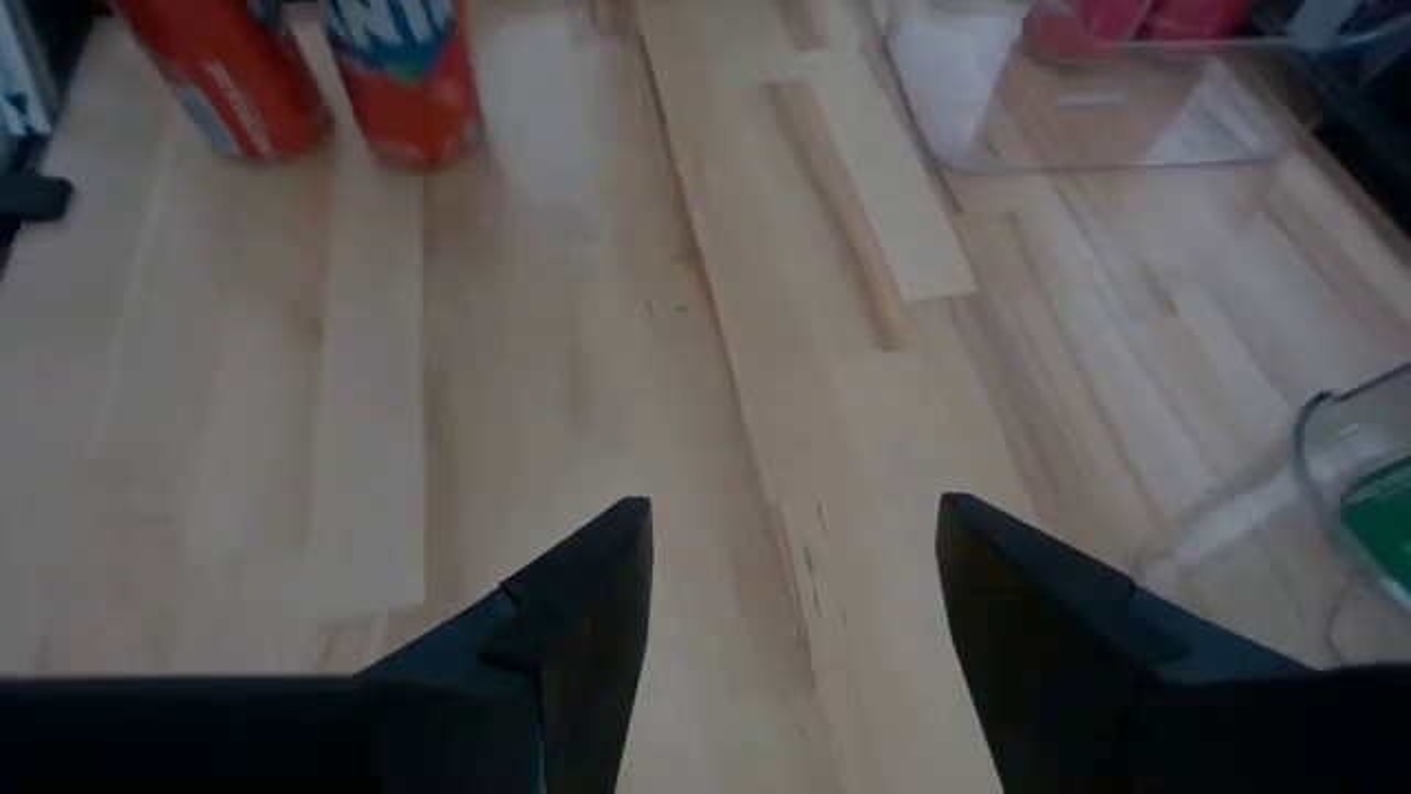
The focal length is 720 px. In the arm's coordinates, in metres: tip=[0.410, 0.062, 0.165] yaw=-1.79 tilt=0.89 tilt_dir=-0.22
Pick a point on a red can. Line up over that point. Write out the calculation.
Red can: pixel (217, 43)
Spot straight below the gripper: (739, 701)
Error right in the image ≈ -0.243 m
Error up in the image ≈ 0.271 m
Image right, in the arm's axes = (cos(yaw), sin(yaw)) = (cos(-1.79), sin(-1.79)) = (-0.217, -0.976)
Image up, in the arm's axes = (-sin(yaw), cos(yaw)) = (0.976, -0.217)
Move = error right * image right + error up * image up = -0.243 * (-0.217, -0.976) + 0.271 * (0.976, -0.217) = (0.317, 0.178) m
Target = tip + move = (0.410, 0.062) + (0.317, 0.178) = (0.727, 0.240) m
Distance to move = sqrt(0.317^2 + 0.178^2) = 0.364 m
Already lined up (within 0.02 m)? 0.364 >= 0.02, so no
